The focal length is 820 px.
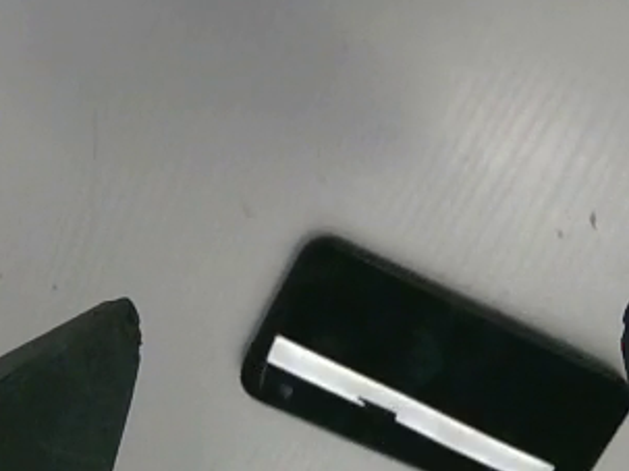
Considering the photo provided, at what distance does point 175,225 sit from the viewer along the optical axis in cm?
29.9

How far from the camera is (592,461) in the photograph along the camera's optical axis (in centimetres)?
32.3

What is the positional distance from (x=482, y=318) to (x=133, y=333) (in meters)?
0.179

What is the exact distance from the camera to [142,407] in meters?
0.322

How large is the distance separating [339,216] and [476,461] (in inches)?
4.55

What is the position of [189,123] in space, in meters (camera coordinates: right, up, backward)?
(-0.043, 0.039, -0.287)

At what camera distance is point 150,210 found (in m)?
0.297

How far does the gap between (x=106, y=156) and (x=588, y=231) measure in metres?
0.177

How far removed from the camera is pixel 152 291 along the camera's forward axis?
307 mm

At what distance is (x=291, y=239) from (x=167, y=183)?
0.048 metres

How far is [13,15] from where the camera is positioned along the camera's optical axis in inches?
10.89

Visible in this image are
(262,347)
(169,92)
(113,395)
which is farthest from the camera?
(262,347)

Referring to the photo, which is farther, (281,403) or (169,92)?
(281,403)

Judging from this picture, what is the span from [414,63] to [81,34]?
11.2 cm

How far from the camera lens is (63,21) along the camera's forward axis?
277 millimetres

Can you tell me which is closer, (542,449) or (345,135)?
(345,135)

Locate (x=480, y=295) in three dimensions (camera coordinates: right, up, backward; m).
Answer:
(0.064, -0.023, -0.307)

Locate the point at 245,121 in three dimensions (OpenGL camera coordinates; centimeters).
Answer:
(-2.3, 4.0, -28.7)

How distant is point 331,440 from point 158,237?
0.106 meters

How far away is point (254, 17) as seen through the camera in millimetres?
276

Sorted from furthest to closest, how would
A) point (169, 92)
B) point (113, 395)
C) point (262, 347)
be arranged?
1. point (262, 347)
2. point (169, 92)
3. point (113, 395)

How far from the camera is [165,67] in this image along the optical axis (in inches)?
11.08
